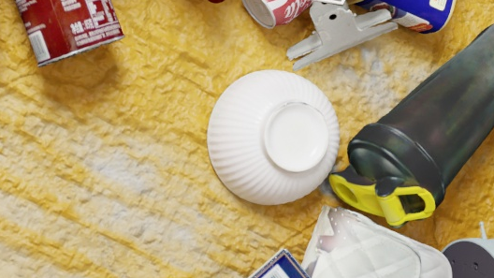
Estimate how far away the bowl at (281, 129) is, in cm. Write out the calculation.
Edges: (273, 69), (273, 205)
Physical size: about 11.5 cm
Apparent size = 205 - 69 = 136 px
Focal length: about 860 px
Depth = focal length * physical size / apparent size = 860 * 11.5 / 136 = 72.7 cm
